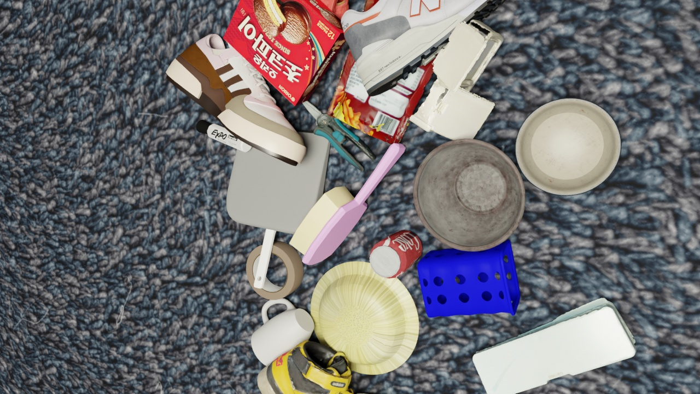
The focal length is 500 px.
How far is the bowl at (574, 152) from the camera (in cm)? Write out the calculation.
Opposite edges: (515, 146), (621, 146)
True span across the view ~ 13.0 cm
Span in the image = 621 - 515 = 106 px
Depth = focal length * true span / span in the image = 500 * 13.0 / 106 = 61.3 cm
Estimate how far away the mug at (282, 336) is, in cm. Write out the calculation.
Opposite edges: (251, 347), (308, 312)
True span across the view ~ 11.0 cm
Span in the image = sqrt((308 - 251)**2 + (347 - 312)**2) = 67 px
Depth = focal length * true span / span in the image = 500 * 11.0 / 67 = 82.1 cm
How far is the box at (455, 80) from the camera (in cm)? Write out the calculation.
Opposite edges: (486, 25), (440, 135)
True span across the view ~ 14.4 cm
Span in the image = sqrt((486 - 440)**2 + (135 - 25)**2) = 119 px
Depth = focal length * true span / span in the image = 500 * 14.4 / 119 = 60.5 cm
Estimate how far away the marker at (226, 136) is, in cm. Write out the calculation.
Opposite edges: (196, 123), (251, 147)
True span across the view ~ 9.9 cm
Span in the image = sqrt((251 - 196)**2 + (147 - 123)**2) = 60 px
Depth = focal length * true span / span in the image = 500 * 9.9 / 60 = 82.5 cm
